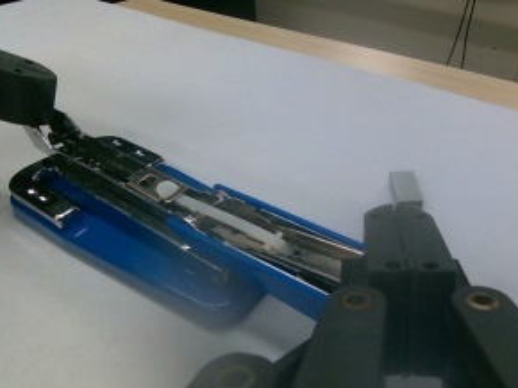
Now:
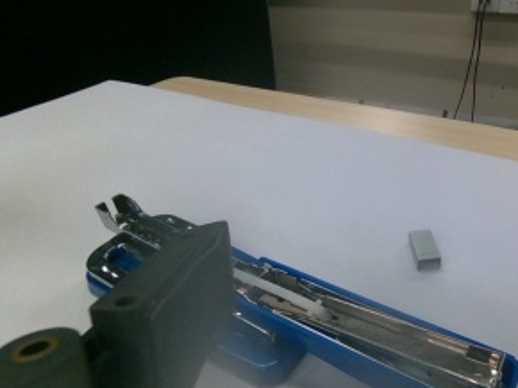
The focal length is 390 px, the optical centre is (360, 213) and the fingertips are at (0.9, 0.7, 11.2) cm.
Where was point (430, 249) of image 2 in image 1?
[412, 191]
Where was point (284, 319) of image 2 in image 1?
[237, 252]
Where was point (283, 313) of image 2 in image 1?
[235, 245]
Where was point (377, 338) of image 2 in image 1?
[344, 276]
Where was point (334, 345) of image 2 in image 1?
[295, 283]
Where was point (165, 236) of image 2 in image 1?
[107, 160]
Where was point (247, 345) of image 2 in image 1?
[197, 284]
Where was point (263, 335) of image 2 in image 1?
[215, 272]
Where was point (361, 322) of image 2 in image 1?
[328, 258]
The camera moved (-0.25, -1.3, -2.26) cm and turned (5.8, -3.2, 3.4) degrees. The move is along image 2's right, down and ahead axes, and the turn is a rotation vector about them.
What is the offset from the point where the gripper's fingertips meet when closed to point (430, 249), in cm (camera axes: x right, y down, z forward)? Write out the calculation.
Same point in image 1: (412, 191)
Lens distortion: small
With the camera's turn undone = (412, 191) rotated by (-5.8, 3.2, -3.4) degrees = (434, 227)
Disparity in y = 227 - 249 = -22 px
Pixels from centre = 227 - 213 = 14 px
Depth = (focal length * move down - pixels from centre * move ahead) / disparity = (390 * (-1.3) - 14 * (-2.26)) / (-22) = (-507 - (-31.64)) / (-22) = -475.36 / (-22) = 21.6 cm
Right of the camera = (x - centre x) * depth / focal length = (430 - 360) * 21.6 / 390 = 3.9 cm
Down from the camera = (y - centre y) * depth / focal length = (249 - 213) * 21.6 / 390 = 2.0 cm
From the fingertips = (right, down, depth) - fingertips = (3.9, 2.0, 21.6) - (0.9, 0.7, 11.2) = (3.0, 1.3, 10.4) cm
If I closed now, would that point be between the fingertips? no
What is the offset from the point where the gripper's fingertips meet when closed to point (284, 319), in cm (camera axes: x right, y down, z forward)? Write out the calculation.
Same point in image 1: (237, 252)
Lens distortion: small
With the camera's turn undone = (237, 252) rotated by (-5.8, 3.2, -3.4) degrees = (262, 298)
Disparity in x = 262 - 284 = -22 px
Pixels from centre = 262 - 360 = -98 px
Depth = (focal length * move right - pixels from centre * move ahead) / disparity = (390 * (-0.25) - (-98) * (-2.26)) / (-22) = (-97.5 - 221.48) / (-22) = -318.98 / (-22) = 14.5 cm
Right of the camera = (x - centre x) * depth / focal length = (284 - 360) * 14.5 / 390 = -2.8 cm
Down from the camera = (y - centre y) * depth / focal length = (319 - 213) * 14.5 / 390 = 3.9 cm
From the fingertips = (right, down, depth) - fingertips = (-2.8, 3.9, 14.5) - (0.9, 0.7, 11.2) = (-3.7, 3.2, 3.3) cm
If I closed now, would that point be between the fingertips? no
